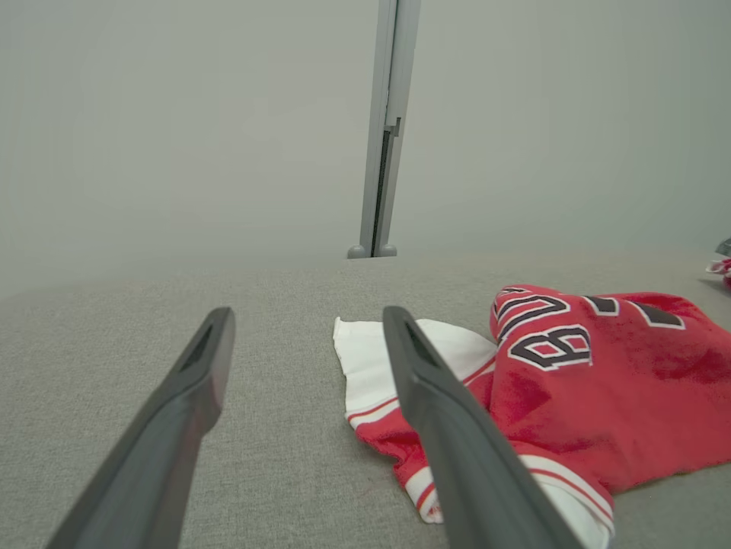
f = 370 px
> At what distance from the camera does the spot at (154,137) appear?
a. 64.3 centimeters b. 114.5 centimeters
a
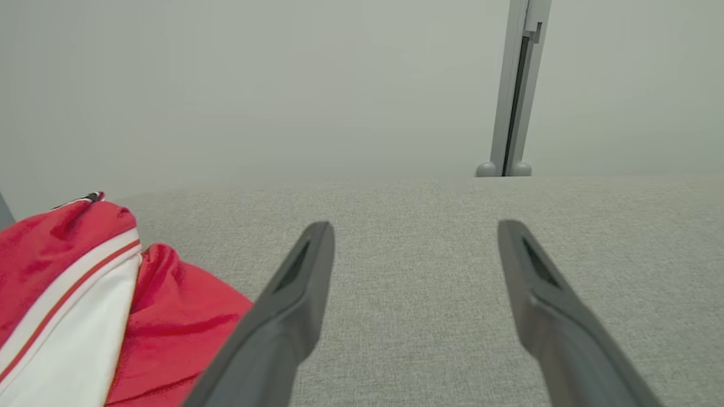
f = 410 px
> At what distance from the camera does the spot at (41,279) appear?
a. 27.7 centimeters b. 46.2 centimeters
a
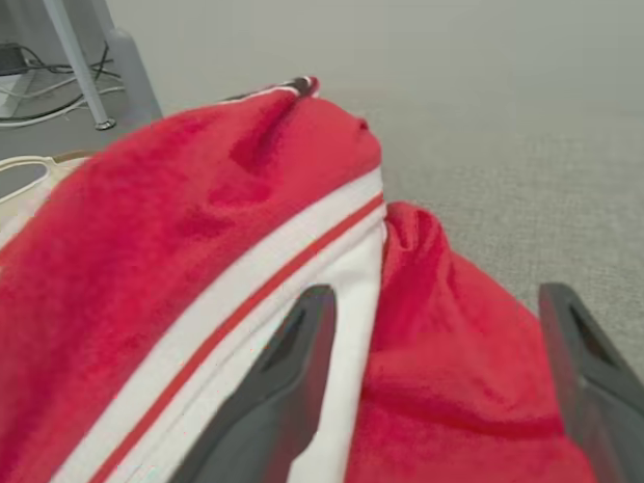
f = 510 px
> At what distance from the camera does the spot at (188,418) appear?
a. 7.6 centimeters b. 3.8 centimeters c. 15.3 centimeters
c
